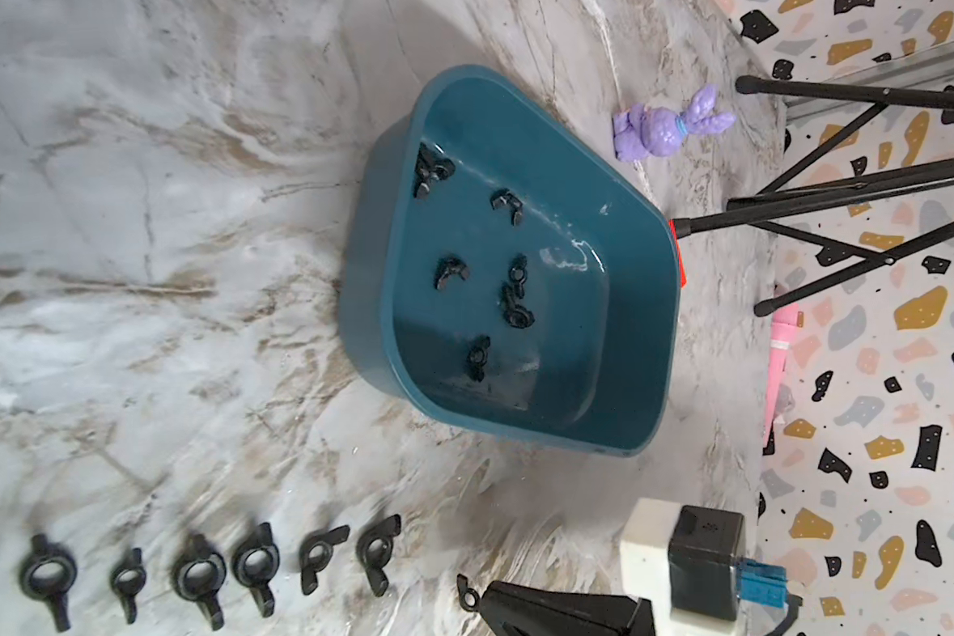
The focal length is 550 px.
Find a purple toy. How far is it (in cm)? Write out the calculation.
Location: (650, 129)
Edge pixels: (614, 140), (714, 113)
Span in pixels = √((714 - 614)² + (140 - 113)²) = 104 px
Real span ≈ 7.8 cm
Depth = focal length · real span / span in pixels = 550 · 7.8 / 104 = 41.2 cm
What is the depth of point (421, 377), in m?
0.313
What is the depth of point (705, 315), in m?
0.576
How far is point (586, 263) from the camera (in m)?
0.419
